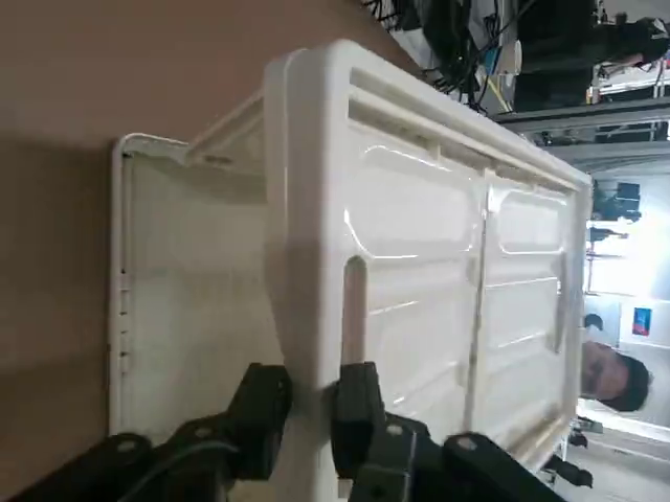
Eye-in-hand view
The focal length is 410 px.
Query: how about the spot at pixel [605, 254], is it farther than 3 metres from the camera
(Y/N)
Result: Y
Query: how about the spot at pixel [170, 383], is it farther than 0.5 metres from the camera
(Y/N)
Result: N
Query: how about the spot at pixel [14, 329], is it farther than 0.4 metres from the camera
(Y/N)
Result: N
